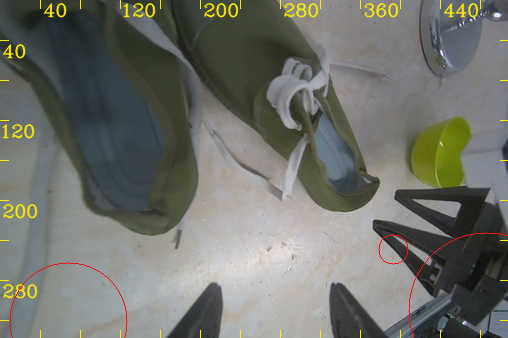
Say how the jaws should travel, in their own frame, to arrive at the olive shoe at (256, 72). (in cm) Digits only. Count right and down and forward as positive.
-1.0, -8.6, 12.0

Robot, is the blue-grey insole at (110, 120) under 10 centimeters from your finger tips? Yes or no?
No.

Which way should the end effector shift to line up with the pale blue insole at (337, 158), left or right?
right

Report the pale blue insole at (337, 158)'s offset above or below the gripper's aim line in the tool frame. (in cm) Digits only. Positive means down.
-0.7

